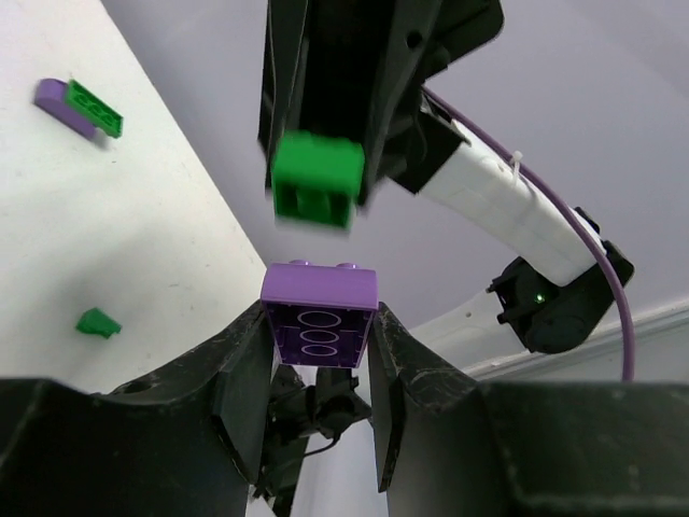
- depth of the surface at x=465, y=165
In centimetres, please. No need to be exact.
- The estimated depth of the surface at x=465, y=165 from the camera is 32 cm.
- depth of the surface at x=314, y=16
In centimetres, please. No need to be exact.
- The estimated depth of the surface at x=314, y=16 from the camera is 20 cm.
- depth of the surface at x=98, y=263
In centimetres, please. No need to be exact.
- The estimated depth of the surface at x=98, y=263 from the camera is 42 cm.
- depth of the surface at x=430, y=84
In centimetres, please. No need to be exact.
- The estimated depth of the surface at x=430, y=84 from the camera is 65 cm.
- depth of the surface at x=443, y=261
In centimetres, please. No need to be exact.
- The estimated depth of the surface at x=443, y=261 from the camera is 77 cm.
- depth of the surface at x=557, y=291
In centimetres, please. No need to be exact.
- The estimated depth of the surface at x=557, y=291 from the camera is 40 cm.
